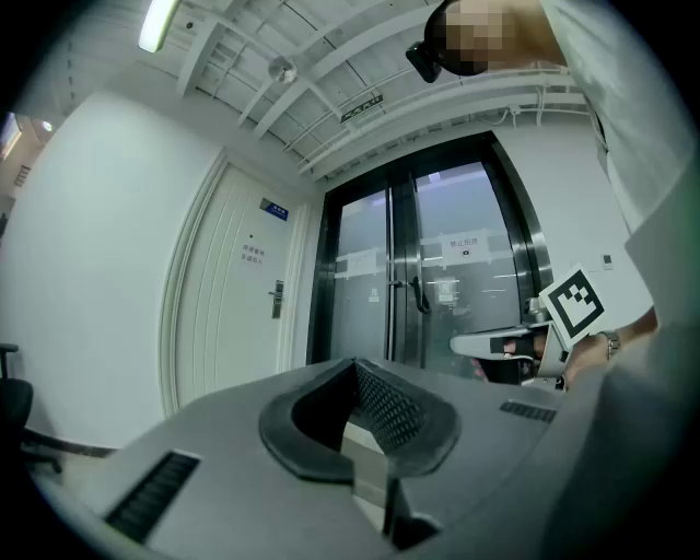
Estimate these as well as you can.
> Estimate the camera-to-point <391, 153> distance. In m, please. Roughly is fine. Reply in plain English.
The distance from the camera to point <391, 153> is 1.5 meters.
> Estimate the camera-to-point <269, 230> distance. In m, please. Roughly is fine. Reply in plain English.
The distance from the camera to point <269, 230> is 1.4 meters.
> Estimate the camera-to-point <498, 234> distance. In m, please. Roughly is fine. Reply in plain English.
The distance from the camera to point <498, 234> is 0.9 meters.
